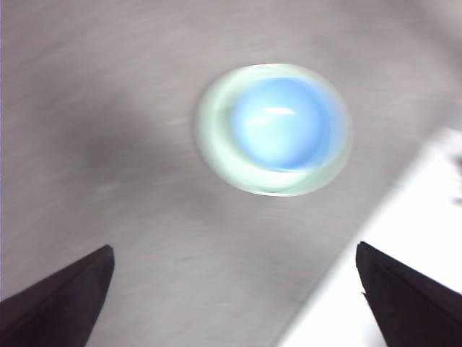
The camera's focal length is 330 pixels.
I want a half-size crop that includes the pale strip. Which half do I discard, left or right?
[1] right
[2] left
2

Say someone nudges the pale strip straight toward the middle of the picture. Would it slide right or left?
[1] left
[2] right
1

